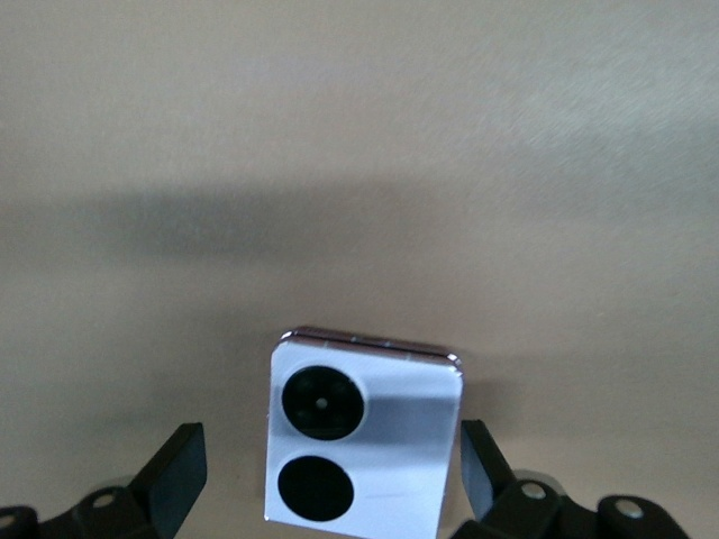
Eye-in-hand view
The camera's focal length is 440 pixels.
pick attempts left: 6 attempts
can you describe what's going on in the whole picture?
a shiny, pale device with two round black circles on it, which looks like a folded phone, sits near the bottom of the view between two dark gripper fingers. the rest is a plain beige-grey surface with some soft shadows across it.
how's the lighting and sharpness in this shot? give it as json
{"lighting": "dim and uneven, with soft shadows", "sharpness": "a bit soft and grainy"}
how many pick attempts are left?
there are 6 attempts left.
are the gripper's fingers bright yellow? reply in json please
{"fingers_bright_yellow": false, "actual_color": "black"}
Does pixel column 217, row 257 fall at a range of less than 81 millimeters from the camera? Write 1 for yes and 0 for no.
0
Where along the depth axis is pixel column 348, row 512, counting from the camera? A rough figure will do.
178 millimeters
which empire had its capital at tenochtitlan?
the aztec empire
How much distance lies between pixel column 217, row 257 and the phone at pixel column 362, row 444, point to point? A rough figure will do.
94 millimeters
